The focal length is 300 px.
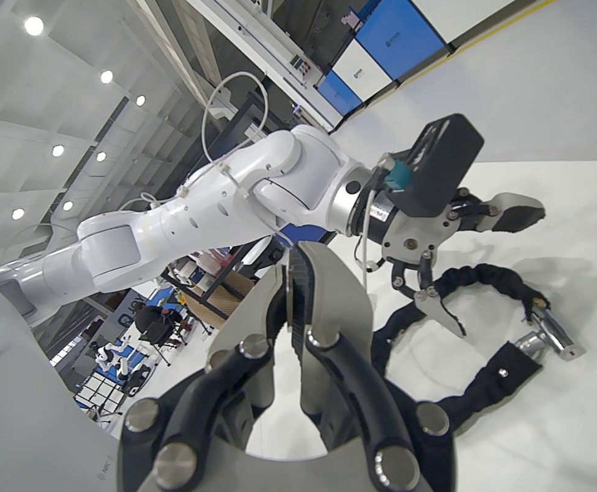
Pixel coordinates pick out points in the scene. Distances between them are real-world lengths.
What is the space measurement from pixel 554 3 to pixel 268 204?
3731mm

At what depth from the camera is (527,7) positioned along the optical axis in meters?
2.722

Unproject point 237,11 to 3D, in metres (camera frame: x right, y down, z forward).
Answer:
(-0.939, -3.529, 4.449)

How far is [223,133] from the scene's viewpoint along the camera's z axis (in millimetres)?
1169

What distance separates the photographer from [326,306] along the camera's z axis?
3.77 inches

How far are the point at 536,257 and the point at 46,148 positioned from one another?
618.6 cm

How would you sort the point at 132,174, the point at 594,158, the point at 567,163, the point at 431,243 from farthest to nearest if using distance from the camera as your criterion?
the point at 132,174 > the point at 594,158 > the point at 567,163 > the point at 431,243

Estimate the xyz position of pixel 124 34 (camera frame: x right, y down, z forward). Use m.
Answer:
(-2.715, -3.301, 4.514)

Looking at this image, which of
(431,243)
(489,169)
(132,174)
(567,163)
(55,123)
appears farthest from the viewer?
(132,174)

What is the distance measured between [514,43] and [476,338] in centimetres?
337.7

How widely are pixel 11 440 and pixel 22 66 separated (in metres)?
4.959

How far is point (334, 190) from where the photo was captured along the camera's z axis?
0.301m

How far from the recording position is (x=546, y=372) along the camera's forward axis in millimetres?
238

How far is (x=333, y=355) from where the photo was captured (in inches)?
3.16

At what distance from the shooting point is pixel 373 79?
496.7cm

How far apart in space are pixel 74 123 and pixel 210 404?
632.7cm

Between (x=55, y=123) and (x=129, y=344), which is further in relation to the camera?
(x=129, y=344)

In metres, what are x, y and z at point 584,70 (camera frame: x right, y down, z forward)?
(1.608, -0.996, 1.547)

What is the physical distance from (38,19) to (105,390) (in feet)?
18.509

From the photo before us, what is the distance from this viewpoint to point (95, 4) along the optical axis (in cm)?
371.6

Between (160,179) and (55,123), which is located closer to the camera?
(55,123)

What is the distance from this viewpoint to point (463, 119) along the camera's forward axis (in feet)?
0.637

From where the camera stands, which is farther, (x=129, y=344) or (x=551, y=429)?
(x=129, y=344)
